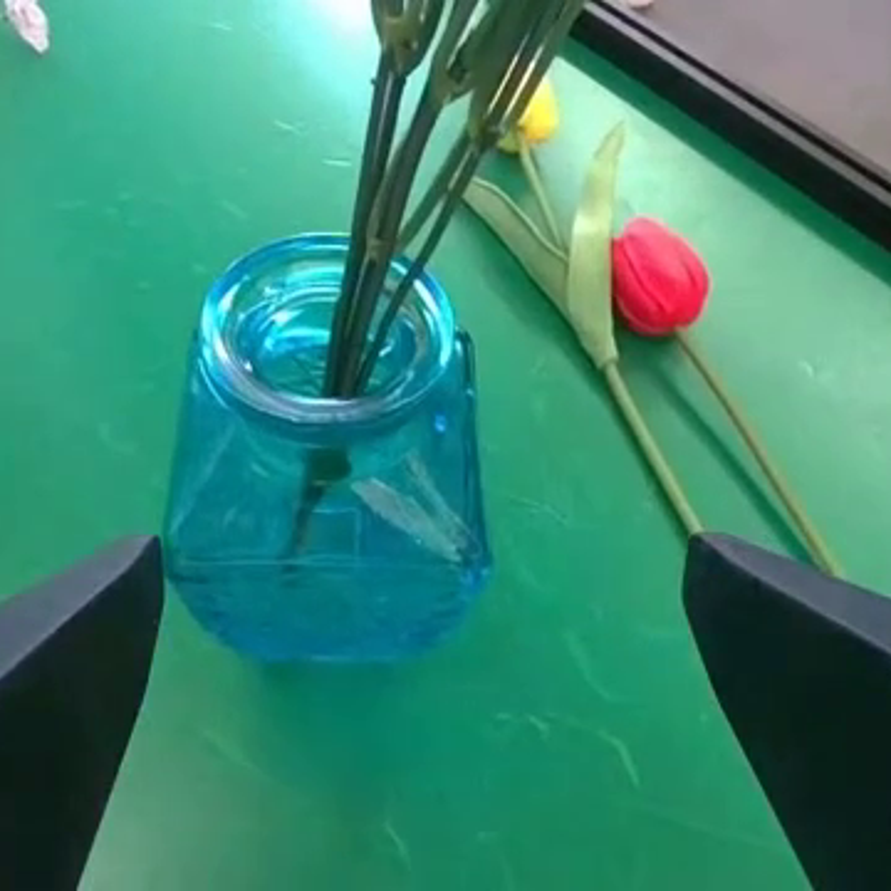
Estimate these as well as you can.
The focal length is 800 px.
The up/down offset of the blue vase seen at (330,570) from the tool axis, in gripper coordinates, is 2.6 cm down.
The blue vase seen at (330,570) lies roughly 5.6 cm from the fingertips.
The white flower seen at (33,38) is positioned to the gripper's left.
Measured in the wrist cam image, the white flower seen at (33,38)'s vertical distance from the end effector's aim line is 10.3 cm up.
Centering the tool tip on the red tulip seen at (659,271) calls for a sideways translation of 9.8 cm to the right.
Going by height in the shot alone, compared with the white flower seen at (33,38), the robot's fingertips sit lower.
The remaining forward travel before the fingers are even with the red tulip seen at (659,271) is 20.6 cm.
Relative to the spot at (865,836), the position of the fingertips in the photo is higher.
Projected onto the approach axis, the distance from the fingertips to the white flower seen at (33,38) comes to 34.7 cm.
